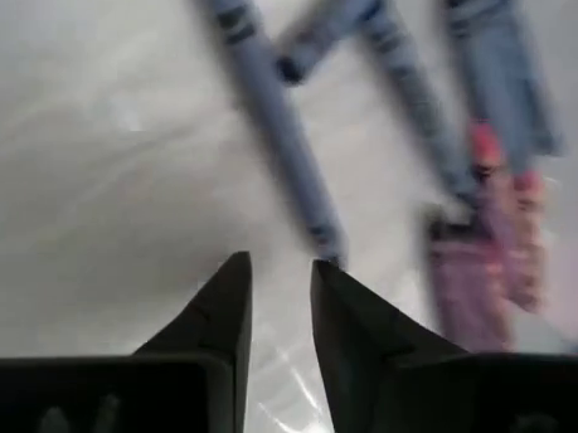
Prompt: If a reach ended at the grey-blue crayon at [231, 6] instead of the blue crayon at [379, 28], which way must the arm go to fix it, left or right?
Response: right

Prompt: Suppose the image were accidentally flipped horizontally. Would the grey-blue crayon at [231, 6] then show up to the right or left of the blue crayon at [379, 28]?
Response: right

